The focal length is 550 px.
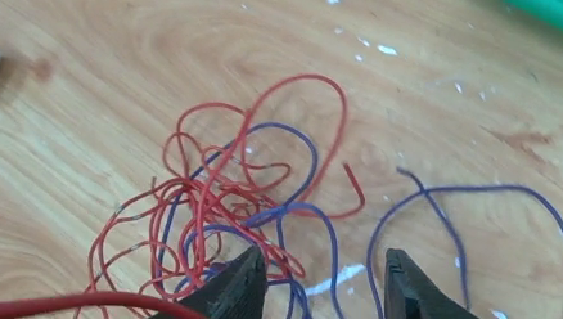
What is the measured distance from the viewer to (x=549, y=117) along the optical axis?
214 mm

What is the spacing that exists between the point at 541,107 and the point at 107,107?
0.710 feet

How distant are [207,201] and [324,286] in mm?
67

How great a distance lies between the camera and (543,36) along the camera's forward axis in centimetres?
22.4

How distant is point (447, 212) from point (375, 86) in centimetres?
6.6

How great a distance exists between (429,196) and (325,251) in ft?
0.17

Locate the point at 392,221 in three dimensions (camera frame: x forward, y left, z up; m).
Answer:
(0.228, -0.047, -0.026)

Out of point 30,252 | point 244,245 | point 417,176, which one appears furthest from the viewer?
point 30,252

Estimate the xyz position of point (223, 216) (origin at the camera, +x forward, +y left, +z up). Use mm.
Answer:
(258, 26, -27)

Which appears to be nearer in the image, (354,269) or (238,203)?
(354,269)

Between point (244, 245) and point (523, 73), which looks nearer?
point (523, 73)

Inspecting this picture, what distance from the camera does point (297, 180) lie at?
0.821 ft

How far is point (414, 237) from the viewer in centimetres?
22.2

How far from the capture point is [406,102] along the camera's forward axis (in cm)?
24.0

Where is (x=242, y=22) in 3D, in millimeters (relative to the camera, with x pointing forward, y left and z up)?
(286, 18, 68)

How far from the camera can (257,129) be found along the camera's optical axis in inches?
10.46

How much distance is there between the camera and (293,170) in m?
0.25

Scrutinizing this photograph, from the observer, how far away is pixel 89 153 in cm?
30.2

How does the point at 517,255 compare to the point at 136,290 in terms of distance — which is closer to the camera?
the point at 517,255

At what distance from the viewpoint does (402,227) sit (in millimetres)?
225

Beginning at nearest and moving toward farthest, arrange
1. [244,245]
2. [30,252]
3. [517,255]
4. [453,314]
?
[453,314] < [517,255] < [244,245] < [30,252]

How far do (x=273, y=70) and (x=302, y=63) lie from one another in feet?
0.05
